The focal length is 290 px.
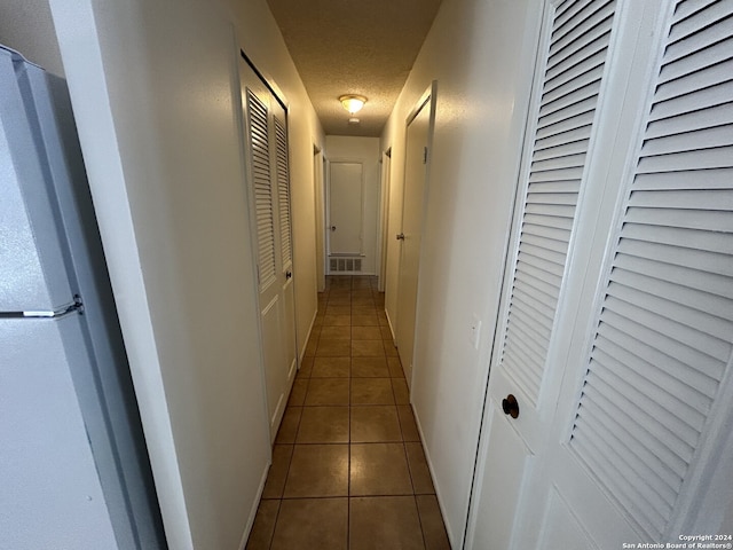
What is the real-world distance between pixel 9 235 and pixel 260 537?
1.45 metres

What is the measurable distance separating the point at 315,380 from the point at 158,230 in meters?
1.94

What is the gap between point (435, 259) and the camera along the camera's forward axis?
61.6 inches

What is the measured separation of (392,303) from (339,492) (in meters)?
2.04

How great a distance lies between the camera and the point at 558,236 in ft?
2.13

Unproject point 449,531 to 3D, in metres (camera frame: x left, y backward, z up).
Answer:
(-0.37, -1.27, -1.13)

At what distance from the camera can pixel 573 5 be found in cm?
61

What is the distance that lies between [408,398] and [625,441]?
1.82 m

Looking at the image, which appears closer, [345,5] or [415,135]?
[345,5]

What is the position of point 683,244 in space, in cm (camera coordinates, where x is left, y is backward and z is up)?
(-45, -41, 4)

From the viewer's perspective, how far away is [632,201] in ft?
1.56

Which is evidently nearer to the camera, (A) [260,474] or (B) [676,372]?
(B) [676,372]

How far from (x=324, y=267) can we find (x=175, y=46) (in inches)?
169

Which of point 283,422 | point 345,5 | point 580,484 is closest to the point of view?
point 580,484

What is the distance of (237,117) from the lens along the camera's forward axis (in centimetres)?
116

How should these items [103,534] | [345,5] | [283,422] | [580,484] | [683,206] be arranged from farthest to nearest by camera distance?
[283,422], [345,5], [103,534], [580,484], [683,206]

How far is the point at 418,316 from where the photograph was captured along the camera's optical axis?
1.94 metres

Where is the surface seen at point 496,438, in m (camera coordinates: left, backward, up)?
(-0.40, -0.90, -0.51)

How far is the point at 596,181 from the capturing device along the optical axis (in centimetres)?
54

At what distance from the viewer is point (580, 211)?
0.58m

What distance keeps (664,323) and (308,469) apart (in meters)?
1.71

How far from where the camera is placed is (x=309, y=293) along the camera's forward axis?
3.15 metres

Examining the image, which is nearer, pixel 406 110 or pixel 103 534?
pixel 103 534
